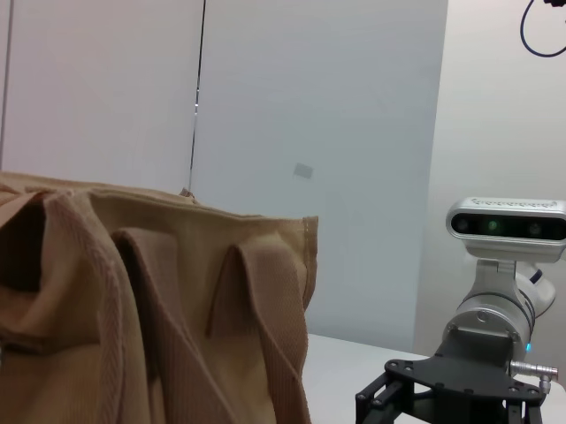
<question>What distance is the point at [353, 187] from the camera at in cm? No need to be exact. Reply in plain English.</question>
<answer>The point at [353, 187] is at a depth of 87 centimeters.</answer>
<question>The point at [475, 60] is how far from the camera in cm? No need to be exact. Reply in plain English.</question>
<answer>Measured from the camera, the point at [475, 60] is 145 centimeters away.</answer>
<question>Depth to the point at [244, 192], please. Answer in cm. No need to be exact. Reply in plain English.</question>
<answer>The photo places the point at [244, 192] at a depth of 92 centimeters.</answer>
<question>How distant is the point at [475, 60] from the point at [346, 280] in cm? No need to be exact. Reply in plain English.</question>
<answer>From the point at [346, 280] to the point at [475, 60] it is 87 centimeters.</answer>
